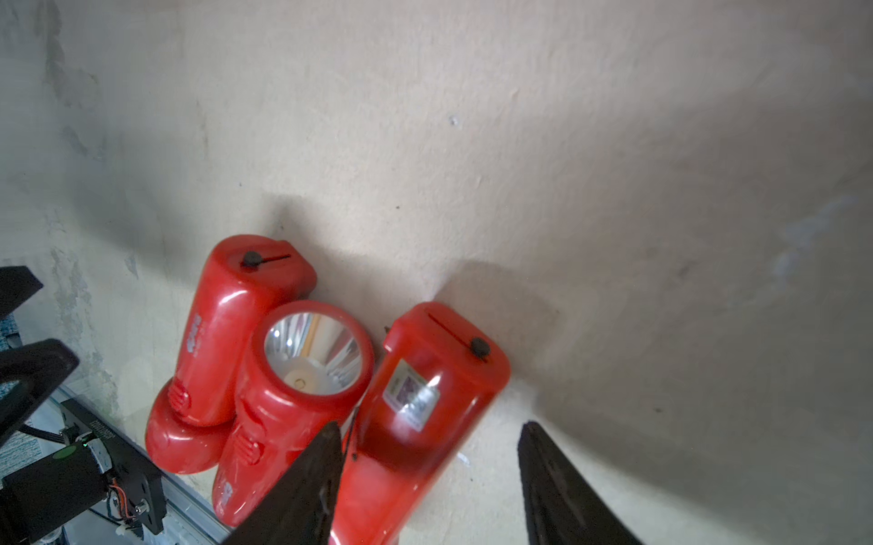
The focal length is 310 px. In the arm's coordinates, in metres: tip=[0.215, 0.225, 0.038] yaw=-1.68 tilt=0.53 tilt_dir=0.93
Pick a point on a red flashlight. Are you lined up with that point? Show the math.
Red flashlight: at (441, 377)
Going straight down, the gripper lands at: (432, 444)
Offset right in the picture ≈ 0.003 m
Offset up in the picture ≈ 0.025 m
Picture right, in the arm's axes = (cos(yaw), sin(yaw)) = (cos(-1.68), sin(-1.68)) = (-0.109, -0.994)
Picture up, in the arm's axes = (-sin(yaw), cos(yaw)) = (0.994, -0.109)
Move = offset right * picture right + offset up * picture up = 0.003 * (-0.109, -0.994) + 0.025 * (0.994, -0.109) = (0.025, -0.006) m
New position = tip + move = (0.215, 0.225) + (0.025, -0.006) = (0.240, 0.219) m
Distance to move = sqrt(0.025^2 + (-0.006)^2) = 0.026 m
Lined up (within 0.02 m)? 0.026 >= 0.02, so no
